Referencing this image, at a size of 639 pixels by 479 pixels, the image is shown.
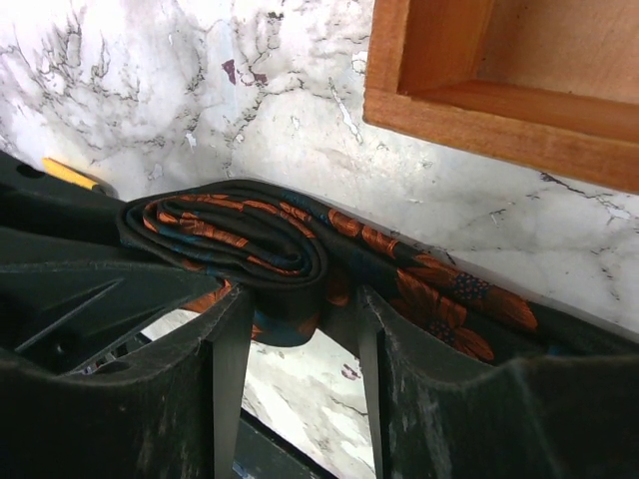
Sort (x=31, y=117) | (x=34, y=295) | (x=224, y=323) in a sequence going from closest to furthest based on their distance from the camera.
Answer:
(x=224, y=323) → (x=34, y=295) → (x=31, y=117)

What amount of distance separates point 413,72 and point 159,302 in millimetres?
129

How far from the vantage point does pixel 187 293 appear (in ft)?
0.50

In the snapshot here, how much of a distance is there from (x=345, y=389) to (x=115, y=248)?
4.68 inches

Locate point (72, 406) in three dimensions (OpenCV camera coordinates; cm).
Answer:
(-2.9, 1.9, 4.5)

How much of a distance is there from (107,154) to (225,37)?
138mm

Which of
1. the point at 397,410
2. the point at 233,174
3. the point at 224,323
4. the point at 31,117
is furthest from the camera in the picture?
the point at 31,117

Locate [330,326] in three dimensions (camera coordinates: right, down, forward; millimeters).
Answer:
(3, 36, 165)

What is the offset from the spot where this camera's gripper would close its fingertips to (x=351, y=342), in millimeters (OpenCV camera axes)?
(18, 22, 13)

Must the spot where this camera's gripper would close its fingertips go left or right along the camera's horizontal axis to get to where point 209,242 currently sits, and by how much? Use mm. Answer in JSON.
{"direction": "left", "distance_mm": 37}

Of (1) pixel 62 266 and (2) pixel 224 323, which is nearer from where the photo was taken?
(2) pixel 224 323

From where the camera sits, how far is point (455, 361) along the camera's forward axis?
75mm

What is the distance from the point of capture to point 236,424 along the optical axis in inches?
4.45

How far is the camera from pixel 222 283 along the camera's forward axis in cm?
14.7

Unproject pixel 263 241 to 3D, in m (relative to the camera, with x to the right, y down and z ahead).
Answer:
(-0.022, 0.000, 0.148)

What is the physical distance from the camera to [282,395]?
0.733 feet

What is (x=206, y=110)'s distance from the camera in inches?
6.82

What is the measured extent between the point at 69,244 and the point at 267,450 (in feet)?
0.64

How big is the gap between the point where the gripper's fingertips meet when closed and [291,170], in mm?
49

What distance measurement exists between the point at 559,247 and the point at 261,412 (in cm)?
20.5

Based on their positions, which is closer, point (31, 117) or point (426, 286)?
point (426, 286)

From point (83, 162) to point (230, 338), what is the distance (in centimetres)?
23.5

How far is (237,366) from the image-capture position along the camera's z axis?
0.11m

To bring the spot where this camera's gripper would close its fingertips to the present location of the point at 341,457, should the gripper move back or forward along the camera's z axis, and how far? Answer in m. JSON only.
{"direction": "forward", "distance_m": 0.061}

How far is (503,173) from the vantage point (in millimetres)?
108

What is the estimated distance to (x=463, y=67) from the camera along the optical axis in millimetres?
89

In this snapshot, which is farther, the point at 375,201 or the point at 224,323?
the point at 375,201
